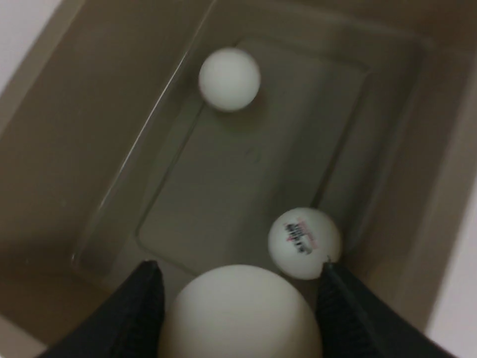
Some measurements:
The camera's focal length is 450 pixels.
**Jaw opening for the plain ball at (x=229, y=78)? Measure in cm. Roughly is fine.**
4

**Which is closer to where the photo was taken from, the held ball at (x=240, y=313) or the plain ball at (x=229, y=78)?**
held ball

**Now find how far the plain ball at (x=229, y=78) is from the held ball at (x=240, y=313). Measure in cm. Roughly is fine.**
21

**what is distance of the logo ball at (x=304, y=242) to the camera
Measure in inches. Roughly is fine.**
10

